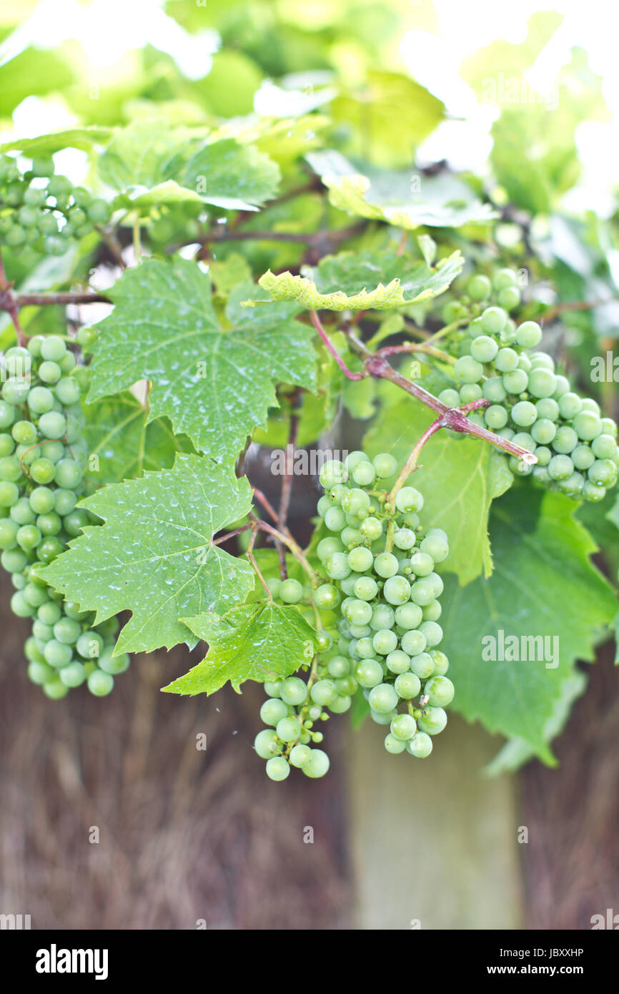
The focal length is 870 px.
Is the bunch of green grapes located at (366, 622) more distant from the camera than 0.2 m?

Yes.

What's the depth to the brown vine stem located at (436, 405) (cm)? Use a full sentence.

The z-distance from the camera to the brown vine stem located at (436, 405) is 37.6 cm.

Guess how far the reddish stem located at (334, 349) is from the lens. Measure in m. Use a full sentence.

The distance between the lens and the reddish stem located at (334, 349) is 0.417 m.

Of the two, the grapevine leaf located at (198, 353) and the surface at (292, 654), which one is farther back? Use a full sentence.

In this photo, of the grapevine leaf located at (198, 353) and the surface at (292, 654), the more distant one is the grapevine leaf located at (198, 353).

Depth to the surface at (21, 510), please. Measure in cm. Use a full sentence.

The estimated depth of the surface at (21, 510) from the camera is 40.2 cm.

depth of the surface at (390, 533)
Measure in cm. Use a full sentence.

The surface at (390, 533) is at a depth of 36.5 cm.

